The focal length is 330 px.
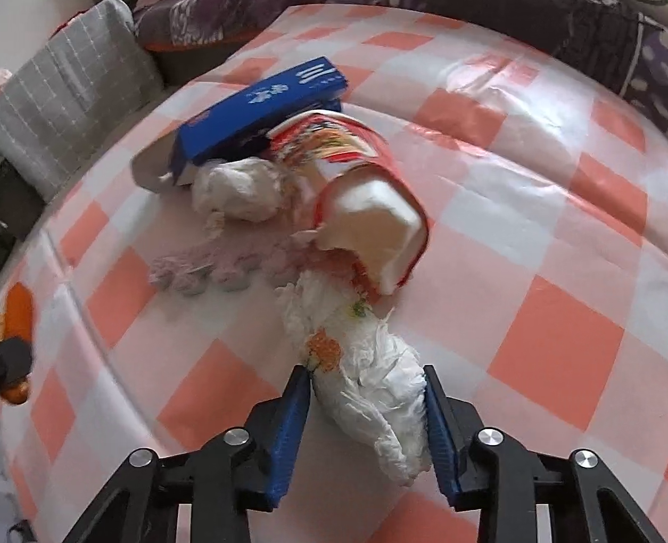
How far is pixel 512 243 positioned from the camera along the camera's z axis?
14.7cm

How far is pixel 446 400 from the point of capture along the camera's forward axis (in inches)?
3.62

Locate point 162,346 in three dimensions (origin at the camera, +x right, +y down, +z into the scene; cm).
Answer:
(-9.5, 3.9, 15.9)

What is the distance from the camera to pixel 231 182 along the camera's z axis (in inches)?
6.22

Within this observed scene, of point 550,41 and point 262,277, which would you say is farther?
point 550,41

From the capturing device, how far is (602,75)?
0.225 m

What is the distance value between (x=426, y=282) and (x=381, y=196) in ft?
0.209

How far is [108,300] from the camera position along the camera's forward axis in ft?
0.607

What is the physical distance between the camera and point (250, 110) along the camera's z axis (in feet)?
0.564

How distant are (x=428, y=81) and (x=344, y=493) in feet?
0.895

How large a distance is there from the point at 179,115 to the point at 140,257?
0.594 feet

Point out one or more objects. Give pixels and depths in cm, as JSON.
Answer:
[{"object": "crumpled tissue", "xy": [371, 378], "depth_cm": 10.4}]

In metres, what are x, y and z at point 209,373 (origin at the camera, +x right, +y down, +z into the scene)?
(-0.061, 0.048, 0.146)

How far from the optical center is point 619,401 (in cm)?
9.7

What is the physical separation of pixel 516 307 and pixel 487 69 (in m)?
0.224

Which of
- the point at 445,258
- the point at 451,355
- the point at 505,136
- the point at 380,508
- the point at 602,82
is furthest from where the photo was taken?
the point at 602,82

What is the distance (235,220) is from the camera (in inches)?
6.95

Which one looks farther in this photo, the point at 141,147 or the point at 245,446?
the point at 141,147
